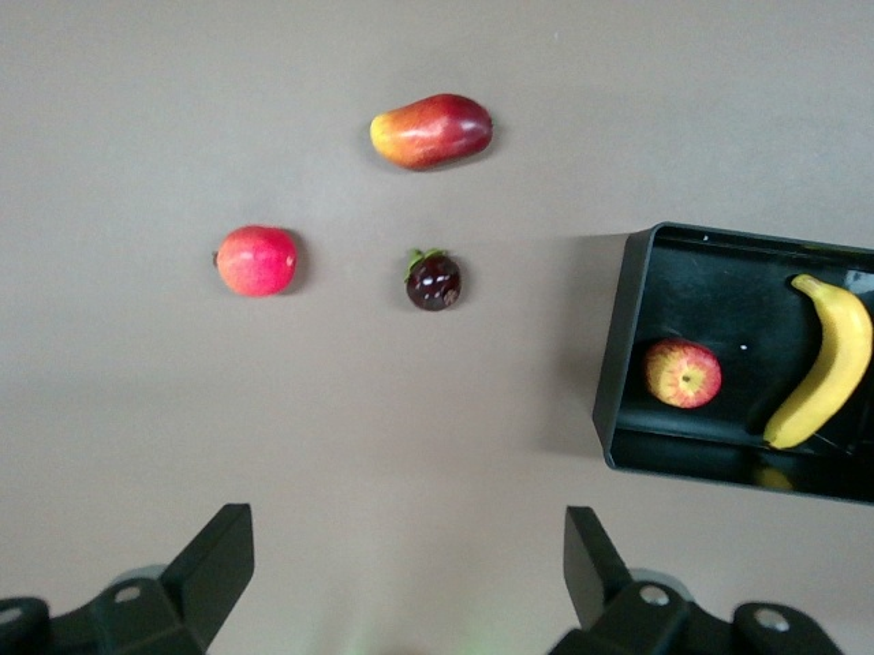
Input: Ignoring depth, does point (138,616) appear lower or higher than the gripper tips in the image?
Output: Lower.
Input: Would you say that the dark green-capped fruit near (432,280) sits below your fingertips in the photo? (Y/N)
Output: N.
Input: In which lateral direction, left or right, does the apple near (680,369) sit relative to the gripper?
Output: right
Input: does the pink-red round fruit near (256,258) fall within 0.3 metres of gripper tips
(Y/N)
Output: N.
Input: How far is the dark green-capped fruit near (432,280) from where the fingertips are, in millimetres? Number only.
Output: 395
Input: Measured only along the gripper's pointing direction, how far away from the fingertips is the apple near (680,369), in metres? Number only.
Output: 0.365
